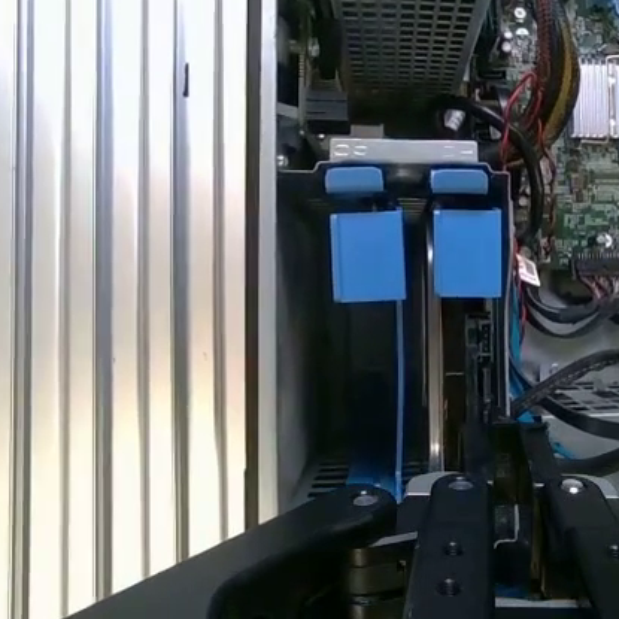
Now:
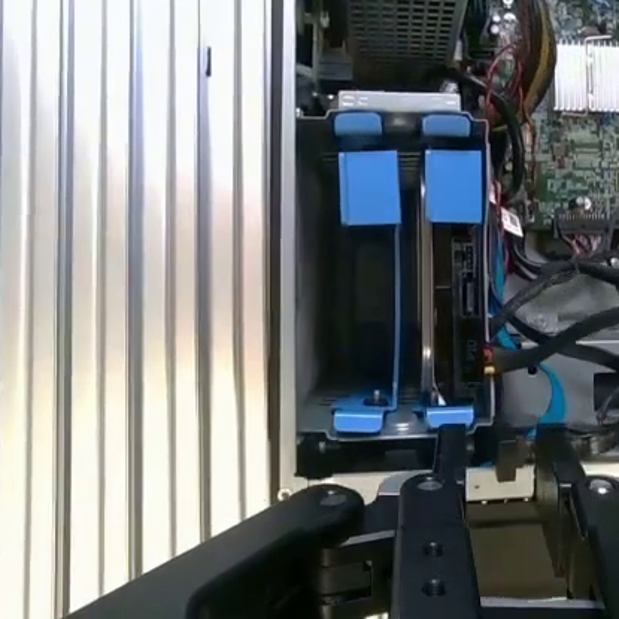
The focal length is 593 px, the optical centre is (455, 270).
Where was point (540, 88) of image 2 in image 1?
[561, 119]
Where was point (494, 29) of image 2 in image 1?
[505, 46]
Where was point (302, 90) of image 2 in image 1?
[285, 131]
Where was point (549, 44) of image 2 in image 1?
[572, 69]
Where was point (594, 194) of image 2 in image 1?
[615, 230]
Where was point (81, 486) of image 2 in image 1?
[41, 561]
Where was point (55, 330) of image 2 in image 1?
[13, 385]
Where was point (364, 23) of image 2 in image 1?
[360, 46]
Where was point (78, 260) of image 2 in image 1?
[38, 305]
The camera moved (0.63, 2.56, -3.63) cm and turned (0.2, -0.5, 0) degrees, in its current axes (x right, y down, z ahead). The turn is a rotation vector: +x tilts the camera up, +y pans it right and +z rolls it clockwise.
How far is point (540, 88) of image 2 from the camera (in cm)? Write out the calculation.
Match in image 1: (561, 119)
Lens distortion: small
Without the rotation = (561, 119) rotated by (-0.2, 0.5, 0) degrees = (566, 121)
Shift in y = 121 - 88 = 33 px
Pixels from centre = 121 - 270 = -149 px
Depth = (focal length · move down - pixels from centre · move ahead) / shift = (593 · 2.56 - (-149) · (-3.63)) / 33 = (1518.08 - 540.87) / 33 = 977.21 / 33 = 29.6 cm
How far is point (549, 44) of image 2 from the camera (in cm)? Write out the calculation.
Match in image 1: (572, 69)
Lens distortion: small
Without the rotation = (572, 69) rotated by (-0.2, 0.5, 0) degrees = (577, 71)
Shift in x = 577 - 549 = 28 px
Pixels from centre = 577 - 455 = 122 px
Depth = (focal length · move right - pixels from centre · move ahead) / shift = (593 · 0.63 - 122 · (-3.63)) / 28 = (373.59 - (-442.86)) / 28 = 816.45 / 28 = 29.2 cm
